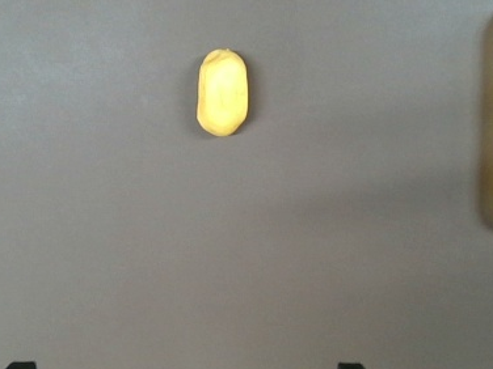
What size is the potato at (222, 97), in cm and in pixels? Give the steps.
Real size ≈ 9.2 cm
Opposite edges: (222, 49), (222, 136)
Apparent size = 136 - 49 = 87 px
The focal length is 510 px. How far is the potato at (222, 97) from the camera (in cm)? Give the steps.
Distance = focal length × real size / apparent size = 510 × 9.2 / 87 = 53.9 cm
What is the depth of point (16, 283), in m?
0.64
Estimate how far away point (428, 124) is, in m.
0.59
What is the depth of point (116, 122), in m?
0.59
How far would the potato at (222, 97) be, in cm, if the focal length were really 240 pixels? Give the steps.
Distance = focal length × real size / apparent size = 240 × 9.2 / 87 = 25.4 cm
